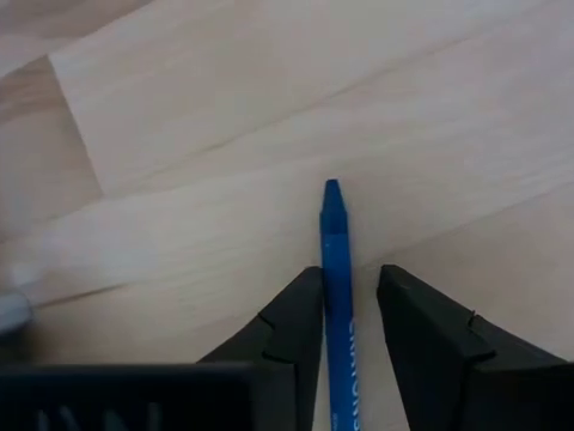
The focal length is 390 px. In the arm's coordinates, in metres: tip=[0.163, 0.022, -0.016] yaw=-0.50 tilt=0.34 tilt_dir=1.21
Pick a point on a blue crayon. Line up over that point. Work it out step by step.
Blue crayon: pixel (333, 219)
Where the gripper would land: (350, 287)
Gap right in the image ~ -0.005 m
Gap up in the image ~ 0.019 m
Image right, in the arm's axes = (cos(yaw), sin(yaw)) = (cos(-0.50), sin(-0.50)) = (0.878, -0.479)
Image up, in the arm's axes = (-sin(yaw), cos(yaw)) = (0.479, 0.878)
Move = gap right * image right + gap up * image up = -0.005 * (0.878, -0.479) + 0.019 * (0.479, 0.878) = (0.005, 0.019) m
Target = tip + move = (0.163, 0.022) + (0.005, 0.019) = (0.168, 0.041) m
Length of the move = sqrt(0.005**2 + 0.019**2) = 0.01965 m
Lined up before moving (within 0.02 m)? 0.01965 < 0.02, so yes
